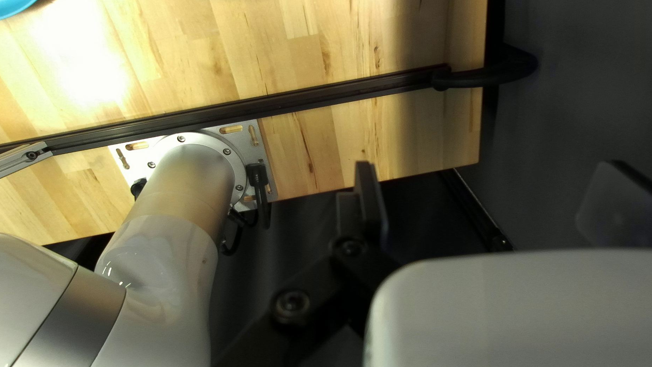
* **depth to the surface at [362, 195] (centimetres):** 12
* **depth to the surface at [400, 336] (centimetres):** 7
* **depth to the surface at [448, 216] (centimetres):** 74
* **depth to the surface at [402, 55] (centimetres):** 43
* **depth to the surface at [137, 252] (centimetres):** 32
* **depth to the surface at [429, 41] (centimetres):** 43
